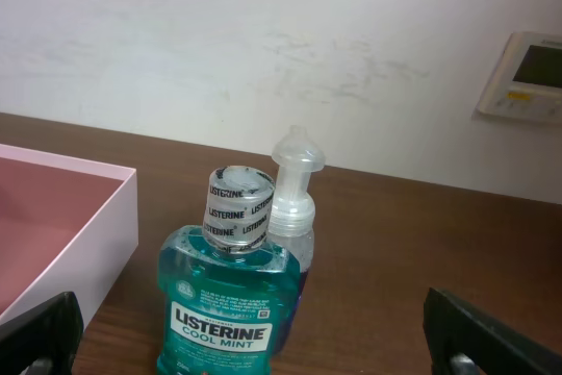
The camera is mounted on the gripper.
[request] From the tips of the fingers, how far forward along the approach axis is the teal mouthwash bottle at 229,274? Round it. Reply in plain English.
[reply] Ignoring sideways offset, the teal mouthwash bottle at 229,274 is ahead of the fingertips along the gripper's axis by 6 cm.
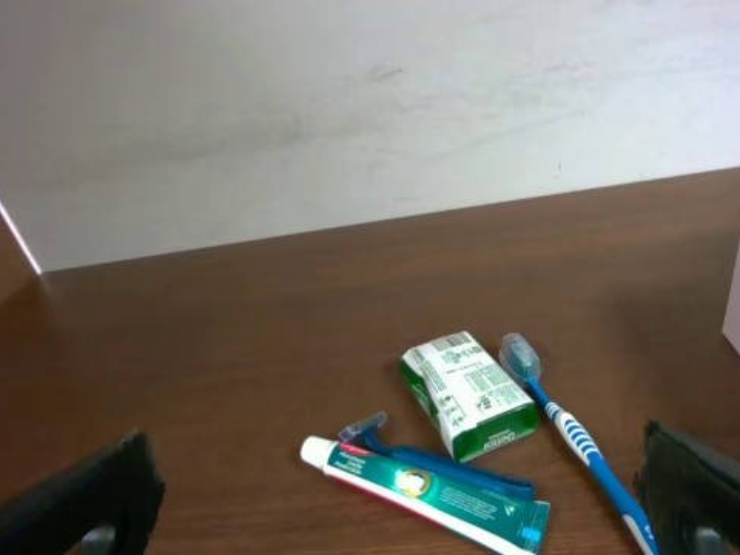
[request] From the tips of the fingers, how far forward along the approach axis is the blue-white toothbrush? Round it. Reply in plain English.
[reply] Ignoring sideways offset, the blue-white toothbrush is ahead of the fingertips along the gripper's axis by 21 cm.
